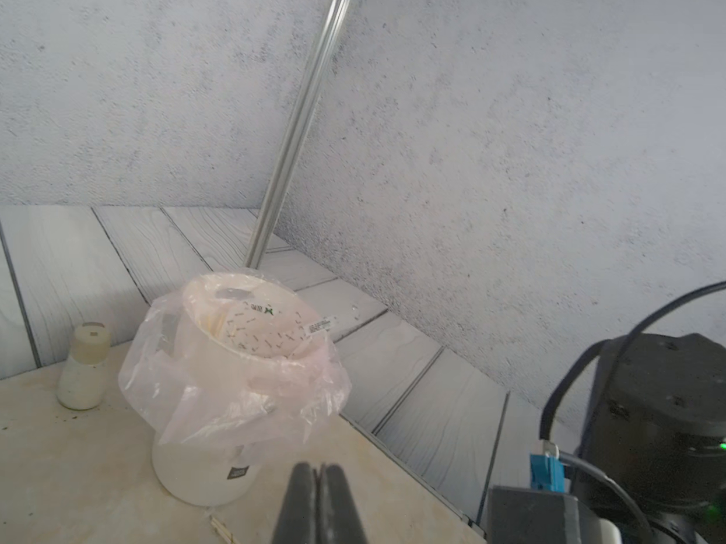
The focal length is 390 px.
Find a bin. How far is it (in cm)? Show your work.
Position in the image: (200, 466)
Edges: (156, 432), (310, 306)
Apparent size = sqrt((310 - 156)**2 + (432 - 306)**2) = 199 px
Physical size ~ 24.0 cm
Distance from the camera = focal length * physical size / apparent size = 390 * 24.0 / 199 = 47.0 cm
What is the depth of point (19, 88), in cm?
45.0
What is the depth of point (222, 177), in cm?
77.0
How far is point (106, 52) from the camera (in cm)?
50.4
